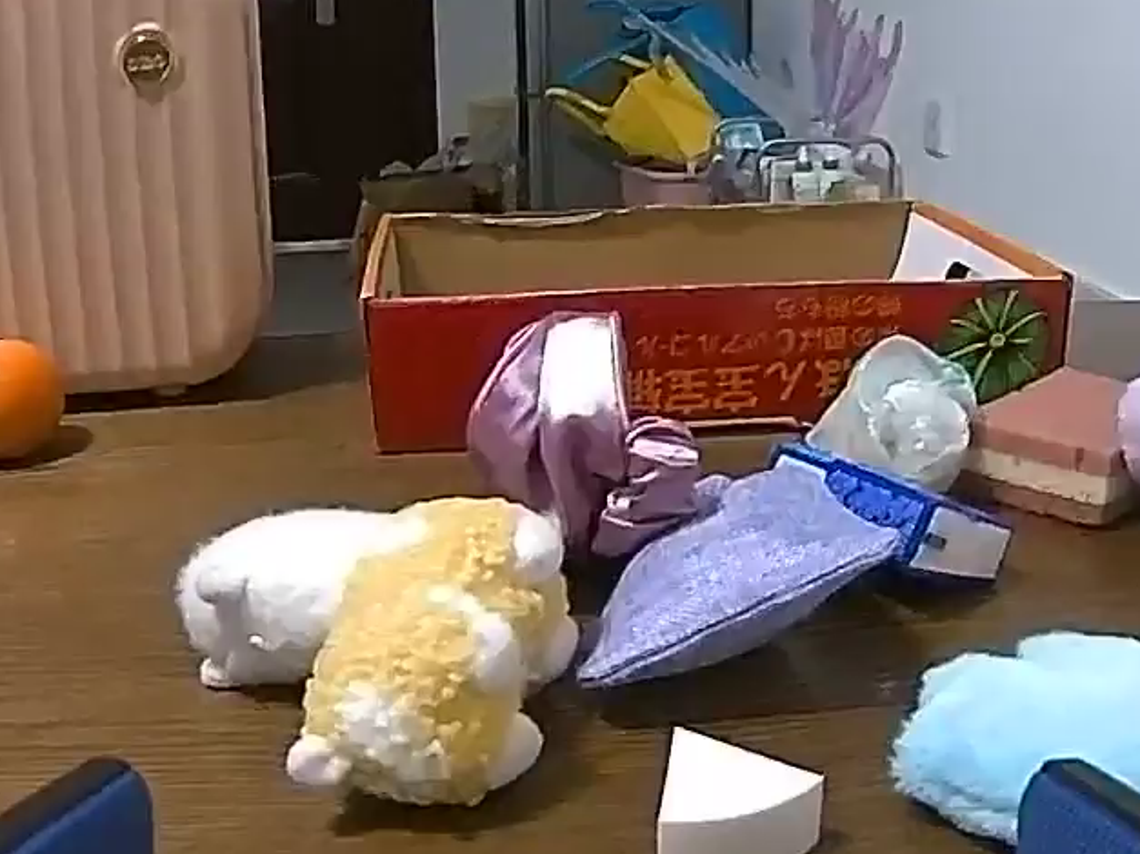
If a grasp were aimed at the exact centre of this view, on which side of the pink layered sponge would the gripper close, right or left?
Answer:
left
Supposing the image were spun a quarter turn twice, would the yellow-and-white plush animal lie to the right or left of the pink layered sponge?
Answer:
right
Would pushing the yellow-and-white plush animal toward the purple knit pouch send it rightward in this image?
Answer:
yes
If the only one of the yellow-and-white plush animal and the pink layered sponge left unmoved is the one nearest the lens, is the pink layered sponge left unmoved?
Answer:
no
